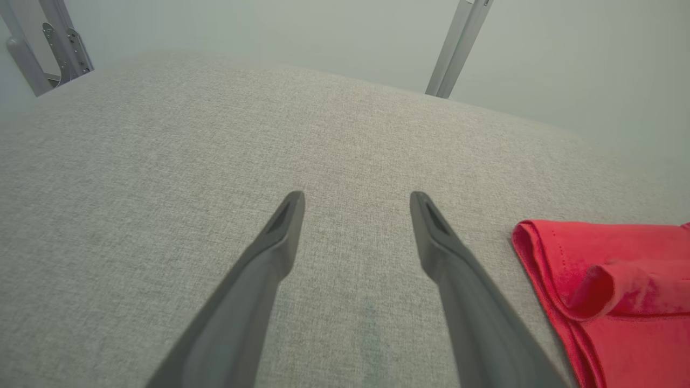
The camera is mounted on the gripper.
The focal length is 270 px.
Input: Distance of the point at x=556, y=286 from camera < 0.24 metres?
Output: Yes.
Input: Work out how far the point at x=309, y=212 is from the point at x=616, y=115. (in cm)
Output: 94.8 centimetres.
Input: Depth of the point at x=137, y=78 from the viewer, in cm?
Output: 29.2 centimetres.
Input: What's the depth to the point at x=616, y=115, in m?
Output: 0.692 metres.
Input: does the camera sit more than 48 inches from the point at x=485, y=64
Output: No.
